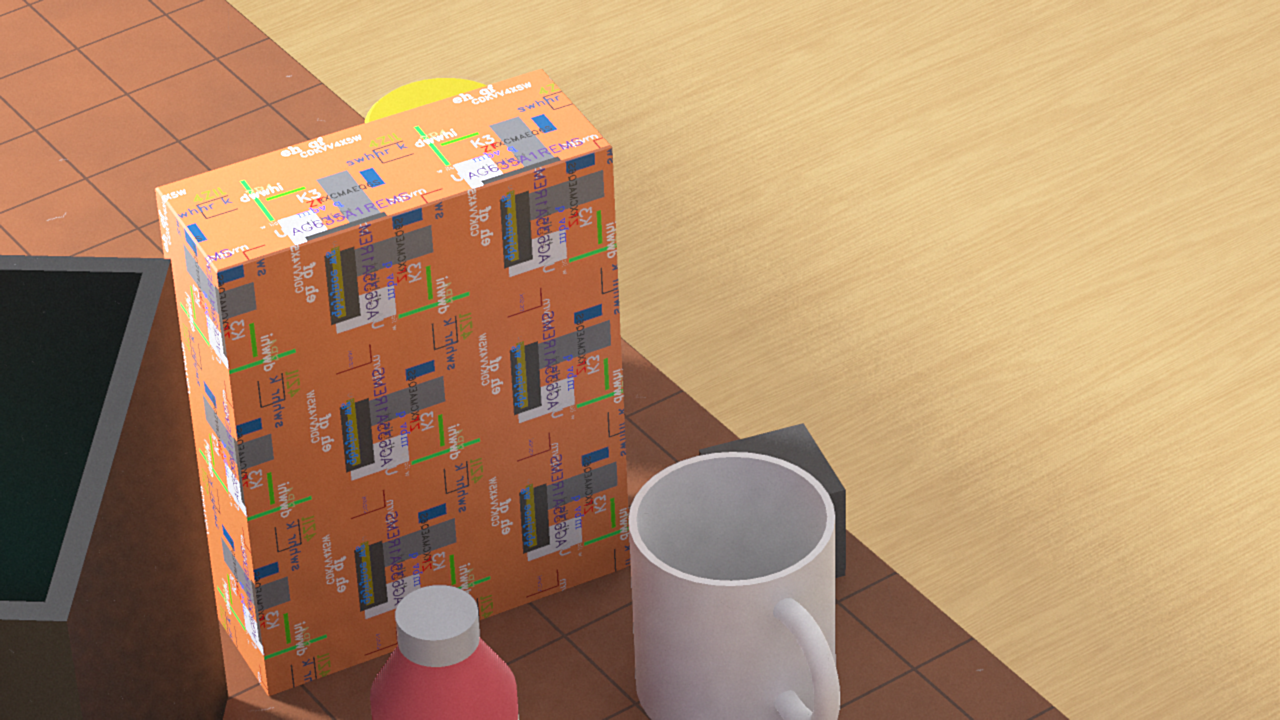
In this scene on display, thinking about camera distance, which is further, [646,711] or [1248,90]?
[1248,90]

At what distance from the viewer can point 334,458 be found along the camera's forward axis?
1528 mm

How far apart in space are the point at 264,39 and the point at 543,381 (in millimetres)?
464

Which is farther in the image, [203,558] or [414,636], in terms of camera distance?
[203,558]

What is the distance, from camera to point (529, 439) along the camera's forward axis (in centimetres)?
157.1

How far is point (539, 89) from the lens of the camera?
1538mm

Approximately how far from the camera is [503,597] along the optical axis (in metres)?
1.613

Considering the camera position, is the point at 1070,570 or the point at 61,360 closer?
the point at 61,360

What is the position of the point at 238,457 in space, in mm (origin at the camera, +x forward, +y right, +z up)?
(1506, -154, -37)

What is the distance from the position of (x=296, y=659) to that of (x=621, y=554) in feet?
0.480

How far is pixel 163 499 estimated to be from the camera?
1445mm

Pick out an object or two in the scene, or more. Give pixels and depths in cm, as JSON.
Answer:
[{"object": "mug", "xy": [738, 623], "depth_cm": 150.9}]

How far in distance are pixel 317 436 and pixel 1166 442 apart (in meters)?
1.464

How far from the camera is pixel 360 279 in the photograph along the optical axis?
4.870 feet

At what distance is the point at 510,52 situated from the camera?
3324 millimetres

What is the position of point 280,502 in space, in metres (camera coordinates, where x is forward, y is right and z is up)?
(1.528, -0.140, -0.055)

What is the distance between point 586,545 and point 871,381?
53.29 inches

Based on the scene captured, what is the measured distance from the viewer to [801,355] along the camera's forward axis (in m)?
2.985
